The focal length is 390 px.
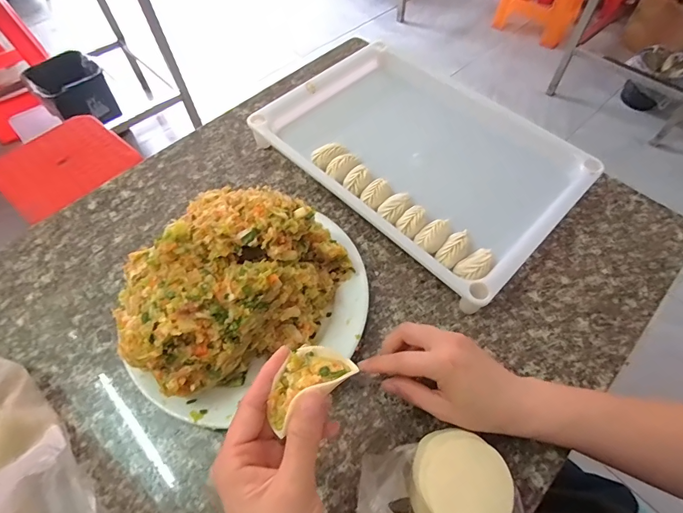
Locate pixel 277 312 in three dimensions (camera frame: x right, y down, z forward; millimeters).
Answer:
(-57, 51, 362)

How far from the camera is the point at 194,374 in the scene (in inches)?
13.50

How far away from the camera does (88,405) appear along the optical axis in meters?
0.390

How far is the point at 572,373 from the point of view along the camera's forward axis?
0.386 metres

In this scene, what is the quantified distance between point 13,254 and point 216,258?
306 millimetres

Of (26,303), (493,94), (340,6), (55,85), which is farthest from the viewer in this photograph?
(340,6)

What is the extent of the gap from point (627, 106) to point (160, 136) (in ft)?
6.370

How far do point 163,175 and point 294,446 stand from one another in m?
0.427

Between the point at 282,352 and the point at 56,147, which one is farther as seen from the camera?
the point at 56,147

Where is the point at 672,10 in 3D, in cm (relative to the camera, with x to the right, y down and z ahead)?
(137.1, -101.8, 156.1)

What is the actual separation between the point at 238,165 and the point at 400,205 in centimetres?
23.6

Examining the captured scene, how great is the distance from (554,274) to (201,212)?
38.6 centimetres

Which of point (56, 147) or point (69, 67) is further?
point (69, 67)

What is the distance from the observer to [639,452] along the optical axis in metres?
0.309

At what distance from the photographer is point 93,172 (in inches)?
36.25

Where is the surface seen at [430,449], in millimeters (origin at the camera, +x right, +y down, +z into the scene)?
(73, 157, 319)

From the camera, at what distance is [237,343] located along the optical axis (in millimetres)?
346

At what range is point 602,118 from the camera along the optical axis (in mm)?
1532

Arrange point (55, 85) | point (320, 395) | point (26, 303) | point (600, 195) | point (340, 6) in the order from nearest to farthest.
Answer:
point (320, 395), point (26, 303), point (600, 195), point (55, 85), point (340, 6)

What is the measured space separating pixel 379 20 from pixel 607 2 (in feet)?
3.852

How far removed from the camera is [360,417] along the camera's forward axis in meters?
0.373

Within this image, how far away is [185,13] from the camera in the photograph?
2216 mm

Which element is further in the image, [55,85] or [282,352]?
[55,85]
